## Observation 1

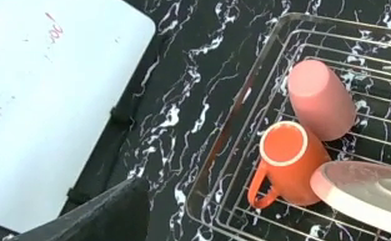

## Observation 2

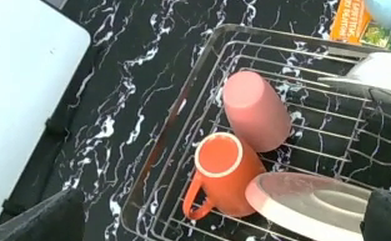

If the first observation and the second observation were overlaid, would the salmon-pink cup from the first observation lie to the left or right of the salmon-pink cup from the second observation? right
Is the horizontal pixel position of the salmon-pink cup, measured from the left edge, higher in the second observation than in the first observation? no
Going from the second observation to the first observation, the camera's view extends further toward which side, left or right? left
